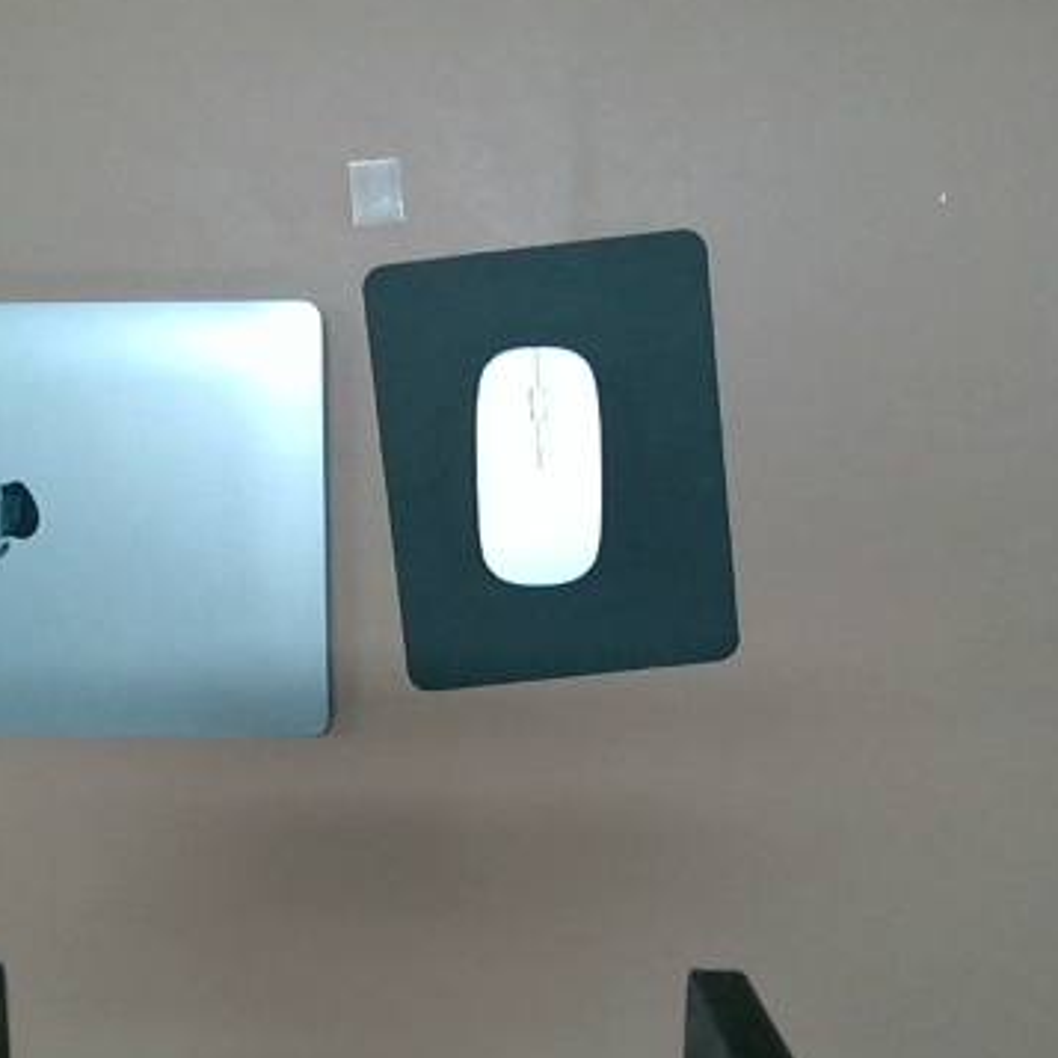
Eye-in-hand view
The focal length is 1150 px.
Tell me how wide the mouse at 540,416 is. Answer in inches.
2.3 in
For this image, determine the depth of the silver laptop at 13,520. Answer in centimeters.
55.5 cm
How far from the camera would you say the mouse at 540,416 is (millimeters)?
551 mm
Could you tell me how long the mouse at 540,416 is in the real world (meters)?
0.114 m
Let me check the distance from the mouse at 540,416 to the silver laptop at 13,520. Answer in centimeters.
25.9 cm
